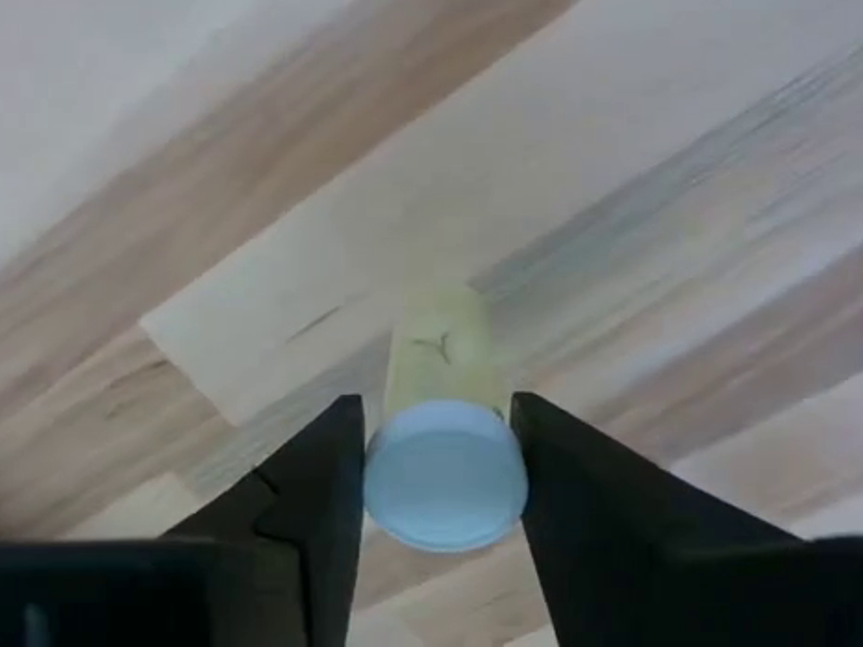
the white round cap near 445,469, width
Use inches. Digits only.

0.9

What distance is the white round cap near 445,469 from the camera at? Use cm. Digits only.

8.8

